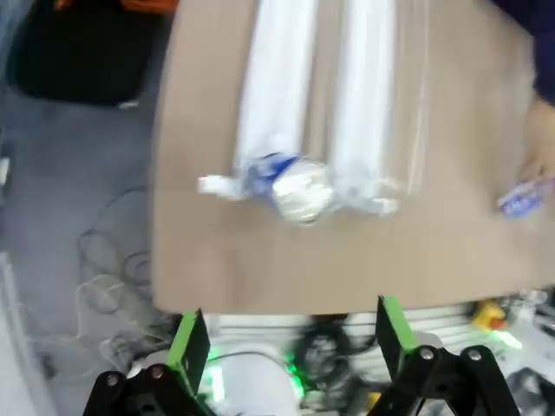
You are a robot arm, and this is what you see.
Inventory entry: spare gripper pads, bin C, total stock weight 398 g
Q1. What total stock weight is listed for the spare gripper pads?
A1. 398 g

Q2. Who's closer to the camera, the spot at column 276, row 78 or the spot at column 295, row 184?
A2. The spot at column 295, row 184 is in front.

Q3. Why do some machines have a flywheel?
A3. A flywheel stores rotational energy and helps keep the machine's speed steady.

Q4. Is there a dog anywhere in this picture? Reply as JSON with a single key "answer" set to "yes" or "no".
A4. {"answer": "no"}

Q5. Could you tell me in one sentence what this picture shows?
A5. A blurry view past two black and green gripper fingers shows a tan tabletop with long white shapes and a blue and silver object on it, a hand at the right holding something blue, and cables on the floor.

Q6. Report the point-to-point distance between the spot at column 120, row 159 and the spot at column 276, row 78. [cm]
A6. About 102.6cm.

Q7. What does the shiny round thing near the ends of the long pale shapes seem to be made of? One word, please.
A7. Metal

